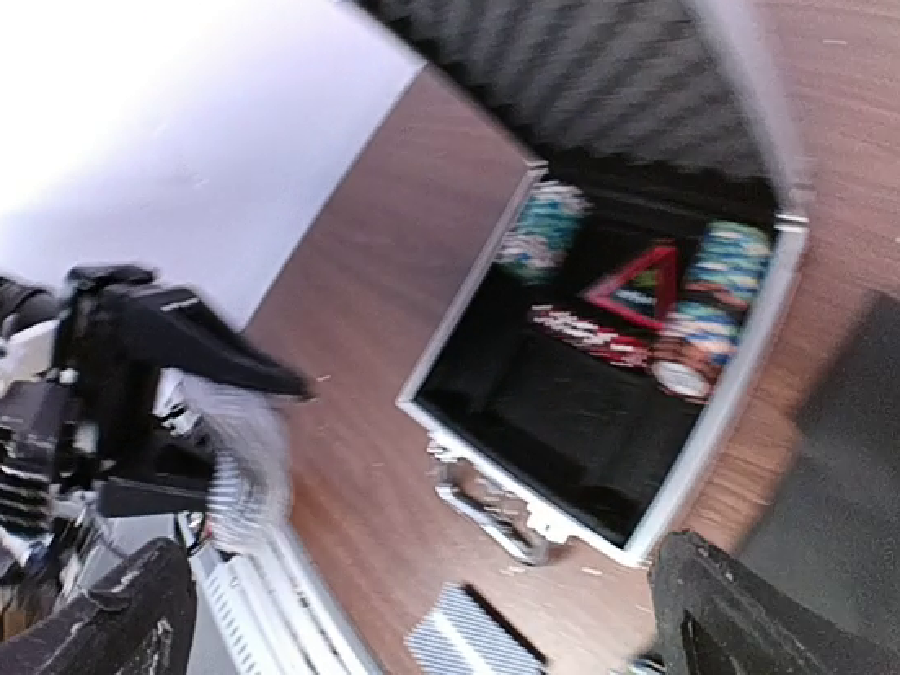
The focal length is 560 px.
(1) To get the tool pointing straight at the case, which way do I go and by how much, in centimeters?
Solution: 8.6 to the right, 9.8 up
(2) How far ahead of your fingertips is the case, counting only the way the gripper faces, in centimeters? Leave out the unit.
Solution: 19.1
